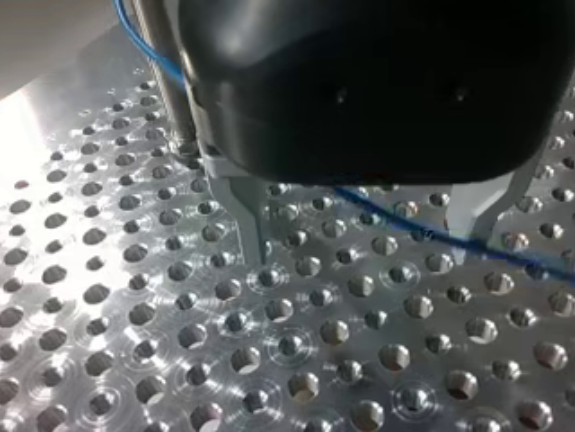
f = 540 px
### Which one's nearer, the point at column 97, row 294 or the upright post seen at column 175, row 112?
The point at column 97, row 294

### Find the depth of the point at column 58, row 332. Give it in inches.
7.2 in

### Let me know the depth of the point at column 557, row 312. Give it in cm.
16.5 cm

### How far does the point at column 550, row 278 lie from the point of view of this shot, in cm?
17.4 cm

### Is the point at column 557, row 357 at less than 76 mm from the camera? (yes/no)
No

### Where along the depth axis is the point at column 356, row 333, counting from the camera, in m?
0.169 m

